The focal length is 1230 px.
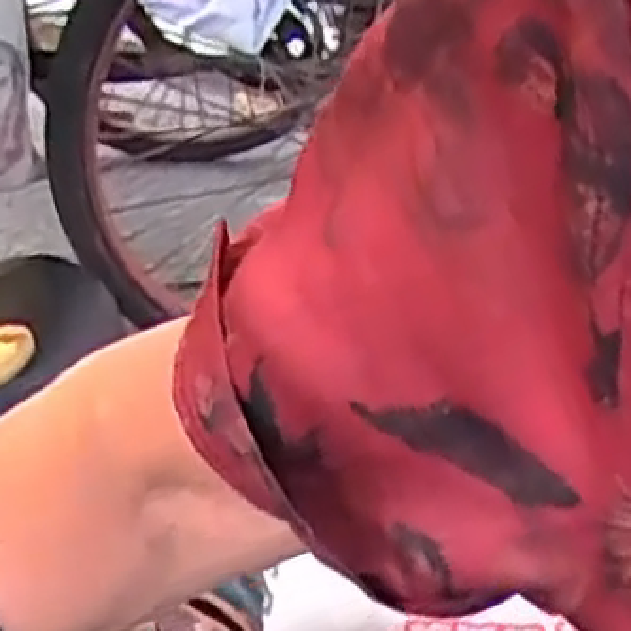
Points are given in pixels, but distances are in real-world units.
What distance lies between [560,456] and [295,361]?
0.227ft

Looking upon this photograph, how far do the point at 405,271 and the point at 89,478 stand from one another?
12.6 centimetres

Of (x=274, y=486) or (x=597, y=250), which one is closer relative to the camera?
(x=597, y=250)

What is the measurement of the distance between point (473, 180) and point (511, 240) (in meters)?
0.014

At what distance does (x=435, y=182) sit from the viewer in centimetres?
25.4

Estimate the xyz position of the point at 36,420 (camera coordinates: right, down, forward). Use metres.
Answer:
(-0.081, 0.030, 0.358)

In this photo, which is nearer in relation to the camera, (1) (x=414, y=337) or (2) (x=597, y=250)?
(2) (x=597, y=250)

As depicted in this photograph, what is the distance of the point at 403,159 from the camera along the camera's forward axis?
264mm

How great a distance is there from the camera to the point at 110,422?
1.138 feet

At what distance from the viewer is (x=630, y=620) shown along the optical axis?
0.814 feet

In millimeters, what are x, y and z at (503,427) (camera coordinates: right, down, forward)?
(39, 24, 259)

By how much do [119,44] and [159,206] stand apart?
0.524 ft

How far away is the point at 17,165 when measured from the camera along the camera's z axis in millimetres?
1112

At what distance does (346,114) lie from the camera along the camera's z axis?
28.2 cm

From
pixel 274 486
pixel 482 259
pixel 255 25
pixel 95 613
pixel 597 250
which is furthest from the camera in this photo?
pixel 255 25

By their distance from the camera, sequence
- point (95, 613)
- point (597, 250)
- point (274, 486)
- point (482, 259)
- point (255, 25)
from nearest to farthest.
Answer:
point (597, 250)
point (482, 259)
point (274, 486)
point (95, 613)
point (255, 25)

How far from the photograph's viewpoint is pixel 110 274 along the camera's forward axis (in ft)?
3.907

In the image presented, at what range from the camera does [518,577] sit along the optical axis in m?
0.271

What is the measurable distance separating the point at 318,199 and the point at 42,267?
0.806 meters

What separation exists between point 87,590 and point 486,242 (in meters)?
0.168

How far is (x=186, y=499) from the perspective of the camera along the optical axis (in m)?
0.347

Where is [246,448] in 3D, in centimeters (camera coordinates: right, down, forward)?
(-1.7, 3.3, 30.6)
